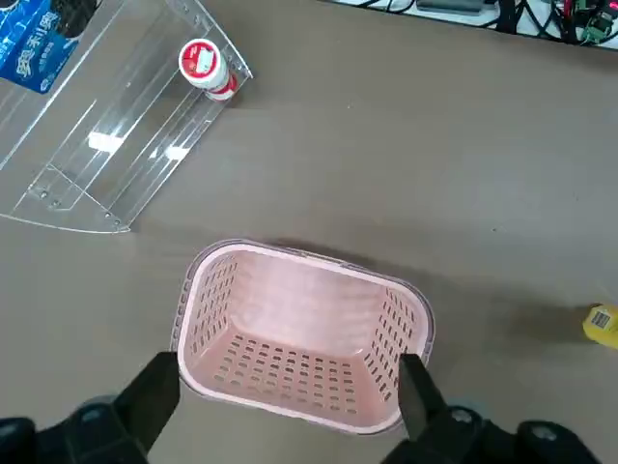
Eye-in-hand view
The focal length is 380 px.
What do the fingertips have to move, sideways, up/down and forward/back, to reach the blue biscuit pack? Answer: left: 0.239 metres, up: 0.213 metres, forward: 0.207 metres
